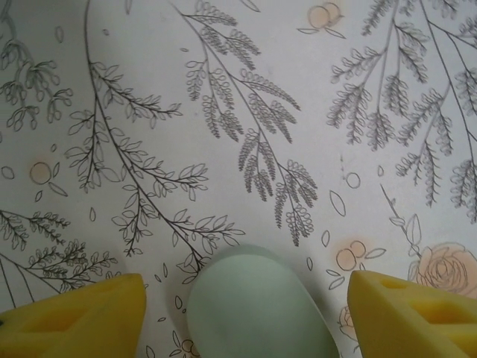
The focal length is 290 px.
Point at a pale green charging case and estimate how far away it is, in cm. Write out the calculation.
Position in the image: (250, 309)
Endpoints: (188, 302), (313, 302)
Span in pixels = 313 − 188 = 125 px
Actual span ≈ 3.9 cm
Depth = focal length × actual span / span in pixels = 290 × 3.9 / 125 = 9.0 cm
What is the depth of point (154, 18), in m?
0.121
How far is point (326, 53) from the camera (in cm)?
12.0
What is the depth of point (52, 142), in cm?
12.0
